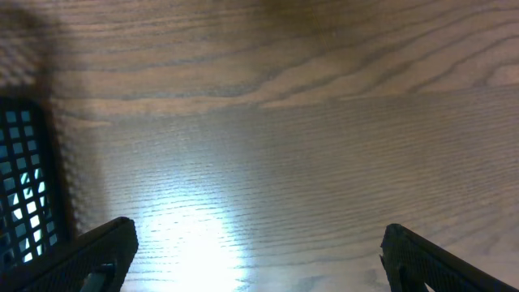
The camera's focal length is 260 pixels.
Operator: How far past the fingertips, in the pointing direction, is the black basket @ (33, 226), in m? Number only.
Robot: 0.10
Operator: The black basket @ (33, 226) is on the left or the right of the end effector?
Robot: left
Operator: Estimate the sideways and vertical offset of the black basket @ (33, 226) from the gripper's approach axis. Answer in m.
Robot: 0.19 left and 0.08 down
